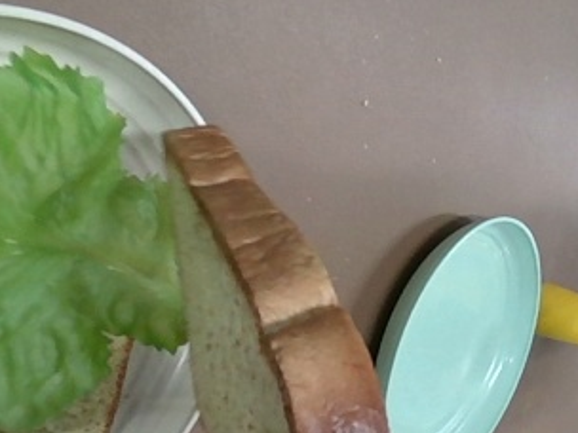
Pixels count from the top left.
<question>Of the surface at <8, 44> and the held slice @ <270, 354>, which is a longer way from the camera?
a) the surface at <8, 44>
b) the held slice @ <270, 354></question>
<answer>a) the surface at <8, 44></answer>
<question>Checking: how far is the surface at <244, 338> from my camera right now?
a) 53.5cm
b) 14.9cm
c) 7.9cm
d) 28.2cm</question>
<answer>b) 14.9cm</answer>
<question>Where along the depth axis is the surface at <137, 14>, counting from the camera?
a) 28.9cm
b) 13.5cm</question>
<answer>a) 28.9cm</answer>
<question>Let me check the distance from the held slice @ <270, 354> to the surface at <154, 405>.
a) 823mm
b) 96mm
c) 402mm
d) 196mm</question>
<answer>d) 196mm</answer>
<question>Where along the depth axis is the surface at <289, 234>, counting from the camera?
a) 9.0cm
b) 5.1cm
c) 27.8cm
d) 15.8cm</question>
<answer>d) 15.8cm</answer>
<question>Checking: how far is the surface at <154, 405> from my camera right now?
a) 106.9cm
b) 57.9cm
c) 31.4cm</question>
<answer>c) 31.4cm</answer>
